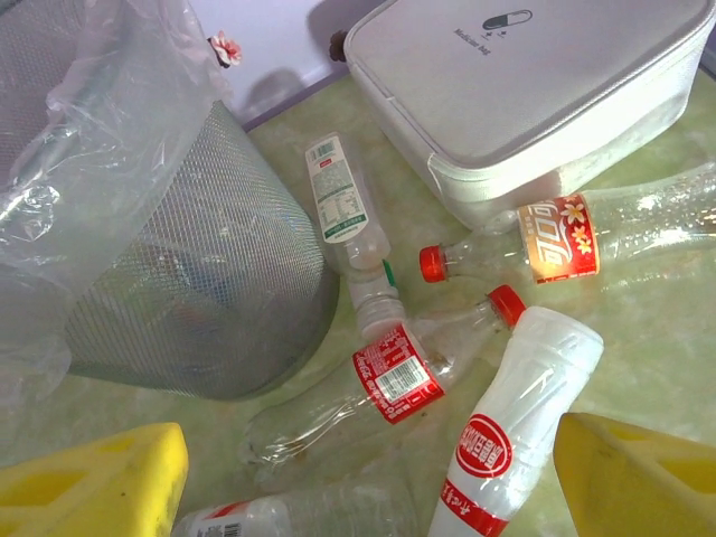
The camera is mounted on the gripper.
Which way do you tap the red label at pixel [503, 436], left or right in this view, to open the gap between it and the green-capped bottle at pixel [341, 213]?
Answer:
right
To shift a digital zoom from framing the red label at pixel [503, 436] to framing the green-capped bottle at pixel [341, 213], which horizontal direction must the view pan in the image, right or left?
Answer:
left
If the camera's far clipping plane were pulled steadily inward, which of the red label at pixel [503, 436] or the green-capped bottle at pixel [341, 213] would get clipped first?
Answer:
the green-capped bottle
